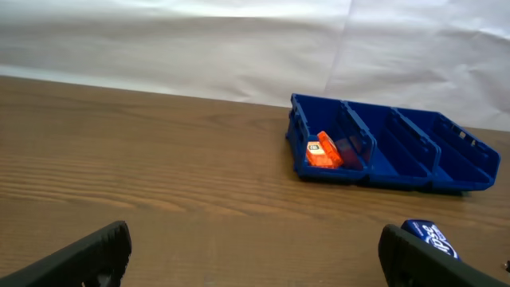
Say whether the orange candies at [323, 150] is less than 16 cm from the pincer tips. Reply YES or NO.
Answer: NO.
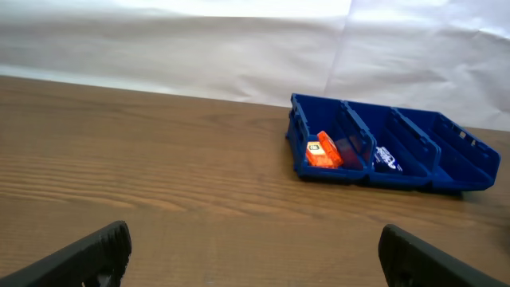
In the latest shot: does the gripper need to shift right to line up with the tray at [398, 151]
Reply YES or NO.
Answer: YES.
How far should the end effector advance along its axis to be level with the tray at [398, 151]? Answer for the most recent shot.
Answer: Roughly 33.7 cm ahead of the tips.
